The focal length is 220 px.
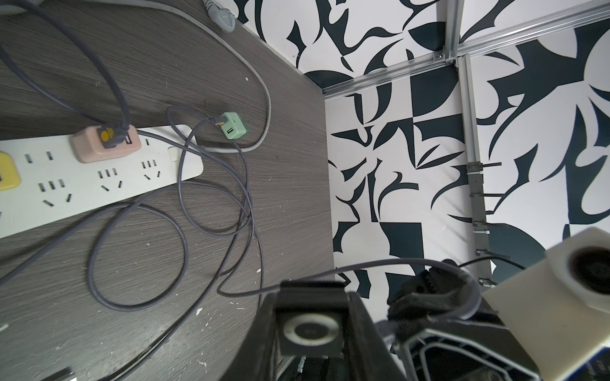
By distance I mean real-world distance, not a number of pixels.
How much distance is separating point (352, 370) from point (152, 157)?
1.019 feet

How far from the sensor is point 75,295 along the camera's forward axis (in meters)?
0.237

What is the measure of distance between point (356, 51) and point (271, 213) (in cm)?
50.8

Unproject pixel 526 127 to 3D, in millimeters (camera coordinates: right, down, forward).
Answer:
(603, -161, 574)

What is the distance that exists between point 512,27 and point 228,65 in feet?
2.408

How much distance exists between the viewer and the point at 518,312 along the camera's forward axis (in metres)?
0.132

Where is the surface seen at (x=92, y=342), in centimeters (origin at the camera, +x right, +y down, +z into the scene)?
(-23.4, 15.6, 24.7)

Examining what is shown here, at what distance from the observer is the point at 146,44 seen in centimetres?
30.4

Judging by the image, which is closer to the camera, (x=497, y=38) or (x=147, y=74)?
(x=147, y=74)

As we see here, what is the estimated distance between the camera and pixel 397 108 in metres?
0.748

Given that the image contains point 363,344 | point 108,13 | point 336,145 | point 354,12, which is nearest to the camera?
point 363,344

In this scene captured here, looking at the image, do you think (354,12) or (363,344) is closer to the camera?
(363,344)

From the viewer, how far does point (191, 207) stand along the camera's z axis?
0.351 meters

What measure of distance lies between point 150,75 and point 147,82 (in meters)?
0.013

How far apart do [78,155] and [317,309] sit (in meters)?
0.279

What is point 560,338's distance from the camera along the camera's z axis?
11.7 centimetres

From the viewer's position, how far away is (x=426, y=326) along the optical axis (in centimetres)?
10.4

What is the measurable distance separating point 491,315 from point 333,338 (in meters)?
0.111

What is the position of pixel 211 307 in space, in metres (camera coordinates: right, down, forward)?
(-0.157, 0.184, 0.373)

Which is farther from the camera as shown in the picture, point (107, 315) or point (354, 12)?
point (354, 12)

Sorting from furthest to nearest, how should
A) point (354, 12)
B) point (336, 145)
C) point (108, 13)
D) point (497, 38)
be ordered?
point (336, 145)
point (497, 38)
point (354, 12)
point (108, 13)

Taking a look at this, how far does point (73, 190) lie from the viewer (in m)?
0.217

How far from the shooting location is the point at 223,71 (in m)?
0.418
